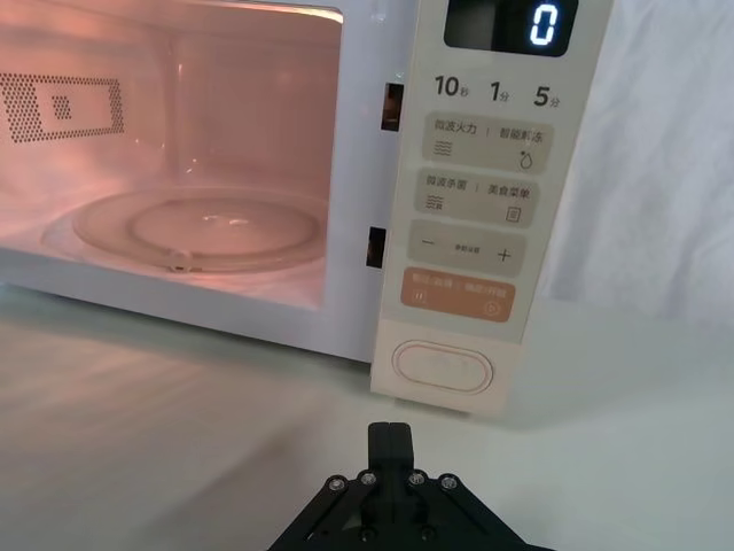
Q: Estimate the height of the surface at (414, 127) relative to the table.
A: It's 17.1cm up.
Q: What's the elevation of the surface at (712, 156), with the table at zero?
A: Its height is 16.7cm.
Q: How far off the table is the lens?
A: It's 18.3cm up.
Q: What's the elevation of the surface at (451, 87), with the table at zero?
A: Its height is 19.1cm.
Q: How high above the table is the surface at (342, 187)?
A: Its height is 13.6cm.
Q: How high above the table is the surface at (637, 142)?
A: It's 17.1cm up.
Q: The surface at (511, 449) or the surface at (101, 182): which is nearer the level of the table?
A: The surface at (511, 449) is lower.
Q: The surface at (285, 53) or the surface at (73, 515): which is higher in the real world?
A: The surface at (285, 53) is higher.
